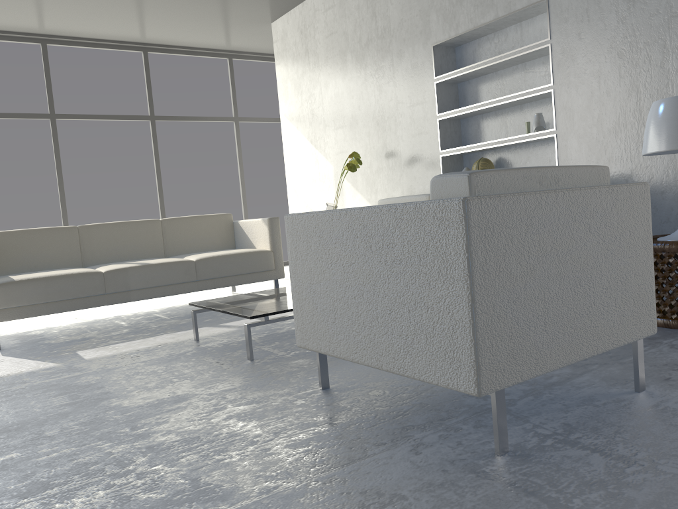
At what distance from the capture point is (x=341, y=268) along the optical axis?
1.66 metres

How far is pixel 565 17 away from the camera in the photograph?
10.5 feet

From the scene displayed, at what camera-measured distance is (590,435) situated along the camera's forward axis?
1.41 metres

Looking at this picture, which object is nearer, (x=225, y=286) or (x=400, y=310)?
(x=400, y=310)

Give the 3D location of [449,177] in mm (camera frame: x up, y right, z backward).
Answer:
(182, 262, -1398)

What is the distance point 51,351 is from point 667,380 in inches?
110

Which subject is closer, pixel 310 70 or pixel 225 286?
pixel 225 286

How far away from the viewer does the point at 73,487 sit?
1375 millimetres

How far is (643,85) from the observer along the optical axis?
290cm

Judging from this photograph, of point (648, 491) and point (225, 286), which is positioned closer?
point (648, 491)

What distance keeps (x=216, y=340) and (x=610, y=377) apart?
6.02ft

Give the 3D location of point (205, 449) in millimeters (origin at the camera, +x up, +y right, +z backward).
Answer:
(-510, -349, -1534)

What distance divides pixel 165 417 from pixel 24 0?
4338mm

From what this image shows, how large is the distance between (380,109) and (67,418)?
3.38 m

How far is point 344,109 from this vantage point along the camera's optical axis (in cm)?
497

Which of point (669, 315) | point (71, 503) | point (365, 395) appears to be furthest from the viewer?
point (669, 315)

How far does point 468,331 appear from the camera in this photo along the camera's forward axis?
1.28 meters

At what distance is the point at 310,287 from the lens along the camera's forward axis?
1.81 meters

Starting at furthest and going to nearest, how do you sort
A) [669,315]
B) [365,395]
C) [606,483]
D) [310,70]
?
1. [310,70]
2. [669,315]
3. [365,395]
4. [606,483]

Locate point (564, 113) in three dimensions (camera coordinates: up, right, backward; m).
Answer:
(0.78, 1.26, -3.27)

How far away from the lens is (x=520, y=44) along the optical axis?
12.2 feet

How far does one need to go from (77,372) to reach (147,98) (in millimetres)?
4295

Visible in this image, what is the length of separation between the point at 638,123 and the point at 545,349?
2.04 metres
